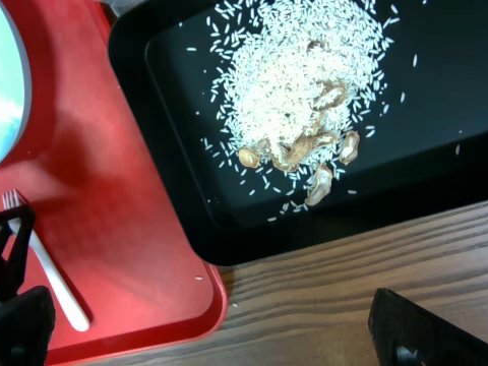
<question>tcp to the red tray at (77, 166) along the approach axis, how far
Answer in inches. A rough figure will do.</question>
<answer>~8 in</answer>
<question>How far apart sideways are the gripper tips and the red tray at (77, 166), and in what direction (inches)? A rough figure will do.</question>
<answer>left by 5 in</answer>
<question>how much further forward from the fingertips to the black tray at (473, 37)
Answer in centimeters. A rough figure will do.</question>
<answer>~15 cm</answer>
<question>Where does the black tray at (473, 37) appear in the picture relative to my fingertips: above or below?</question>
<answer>above</answer>
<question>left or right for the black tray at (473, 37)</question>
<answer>right</answer>
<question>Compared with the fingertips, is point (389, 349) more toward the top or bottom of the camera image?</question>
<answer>bottom</answer>
